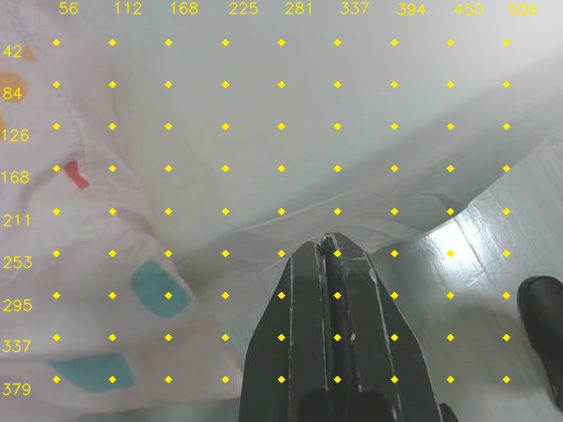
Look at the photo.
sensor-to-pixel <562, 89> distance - 271 mm
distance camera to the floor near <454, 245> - 667 mm
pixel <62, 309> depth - 219 mm
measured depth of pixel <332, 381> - 71 mm
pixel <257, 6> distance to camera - 284 mm
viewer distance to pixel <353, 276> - 85 mm
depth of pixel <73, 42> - 281 mm
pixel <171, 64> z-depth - 288 mm
